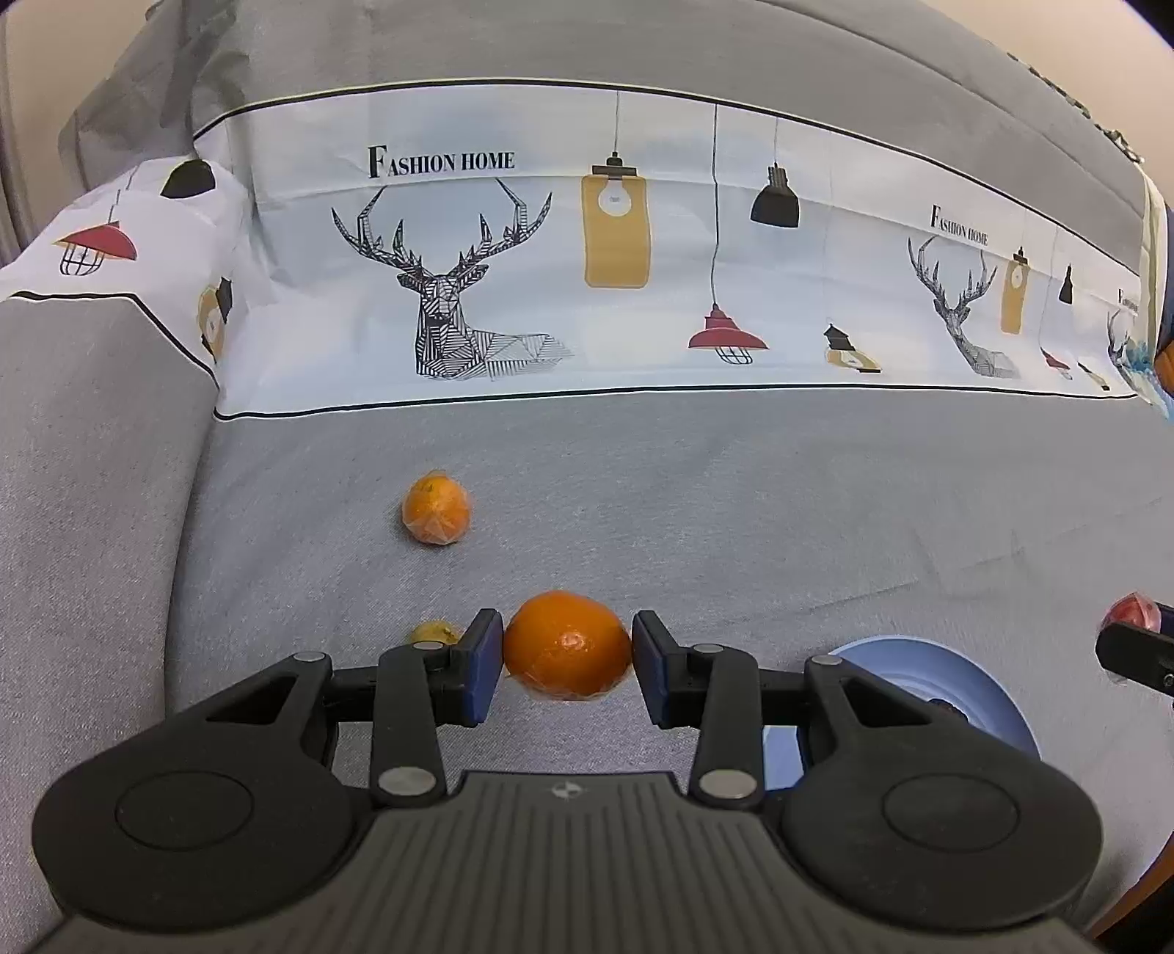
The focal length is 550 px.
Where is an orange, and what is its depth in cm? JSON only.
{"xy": [564, 647], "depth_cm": 14.3}
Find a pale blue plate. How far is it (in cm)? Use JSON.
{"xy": [931, 671], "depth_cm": 25.3}
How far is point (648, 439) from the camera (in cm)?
38.5
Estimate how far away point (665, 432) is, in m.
0.391
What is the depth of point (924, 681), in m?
0.253
